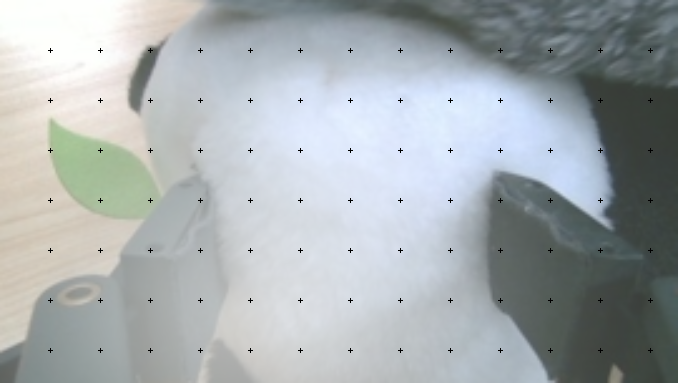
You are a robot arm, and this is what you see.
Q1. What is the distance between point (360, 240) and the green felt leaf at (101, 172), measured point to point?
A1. 14.0 centimeters

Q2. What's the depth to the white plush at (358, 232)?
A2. 7.7 centimeters

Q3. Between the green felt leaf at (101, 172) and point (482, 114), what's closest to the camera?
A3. point (482, 114)

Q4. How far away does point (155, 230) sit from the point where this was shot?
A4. 7.1 centimeters

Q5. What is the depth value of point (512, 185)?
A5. 8.3 centimeters

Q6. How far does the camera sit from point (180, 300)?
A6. 6.7 centimeters

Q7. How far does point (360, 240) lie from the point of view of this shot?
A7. 7.8 centimeters

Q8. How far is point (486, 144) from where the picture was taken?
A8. 8.8 centimeters

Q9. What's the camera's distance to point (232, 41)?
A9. 8.8 centimeters

